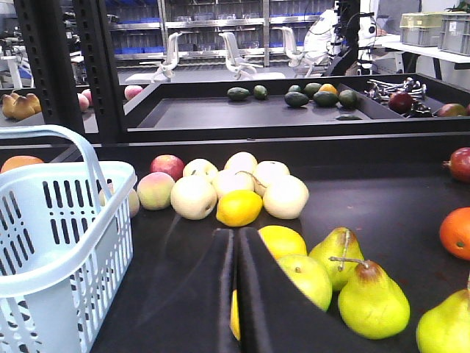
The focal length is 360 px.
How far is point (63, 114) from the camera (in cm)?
92.0
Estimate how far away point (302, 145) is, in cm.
86.9
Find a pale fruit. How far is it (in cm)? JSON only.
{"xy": [193, 194], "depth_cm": 65.0}
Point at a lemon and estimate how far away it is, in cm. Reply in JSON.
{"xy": [239, 207], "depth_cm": 62.7}
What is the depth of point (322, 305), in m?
0.414
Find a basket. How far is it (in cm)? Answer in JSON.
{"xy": [66, 244], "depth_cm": 59.3}
